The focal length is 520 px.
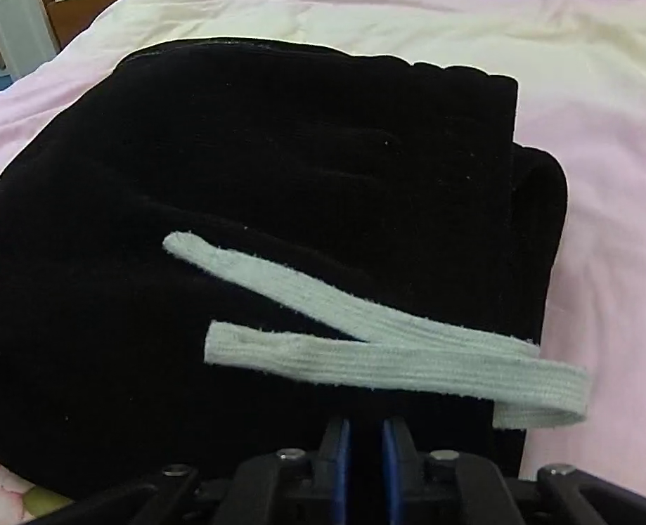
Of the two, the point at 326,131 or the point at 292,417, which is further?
the point at 326,131

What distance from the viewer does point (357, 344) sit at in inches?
4.84

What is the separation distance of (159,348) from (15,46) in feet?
5.756

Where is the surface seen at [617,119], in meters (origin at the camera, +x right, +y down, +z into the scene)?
(0.180, -0.094, 0.282)

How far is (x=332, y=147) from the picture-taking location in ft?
0.598

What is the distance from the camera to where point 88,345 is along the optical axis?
0.478 feet

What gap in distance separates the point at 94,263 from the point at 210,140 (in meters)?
0.060

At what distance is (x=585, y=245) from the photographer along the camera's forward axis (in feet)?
0.719

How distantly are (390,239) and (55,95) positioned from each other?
408 mm

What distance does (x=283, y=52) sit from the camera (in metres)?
0.207

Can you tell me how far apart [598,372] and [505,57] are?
10.54 inches

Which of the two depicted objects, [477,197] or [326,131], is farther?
[326,131]

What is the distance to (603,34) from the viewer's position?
360mm

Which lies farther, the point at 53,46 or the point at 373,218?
the point at 53,46

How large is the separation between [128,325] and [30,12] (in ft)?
5.184

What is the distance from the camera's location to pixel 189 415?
0.133 metres

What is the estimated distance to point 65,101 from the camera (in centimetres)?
41.1

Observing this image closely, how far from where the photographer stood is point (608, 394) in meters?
0.166

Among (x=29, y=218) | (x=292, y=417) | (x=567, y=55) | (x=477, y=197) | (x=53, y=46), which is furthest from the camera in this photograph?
(x=53, y=46)

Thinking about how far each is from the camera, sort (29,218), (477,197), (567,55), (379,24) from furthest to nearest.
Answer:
1. (379,24)
2. (567,55)
3. (29,218)
4. (477,197)

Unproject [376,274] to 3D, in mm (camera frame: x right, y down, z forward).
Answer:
(14, 3, 140)

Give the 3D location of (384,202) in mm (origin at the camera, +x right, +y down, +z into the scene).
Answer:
(18, -18, 155)

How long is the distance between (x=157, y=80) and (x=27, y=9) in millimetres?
1491
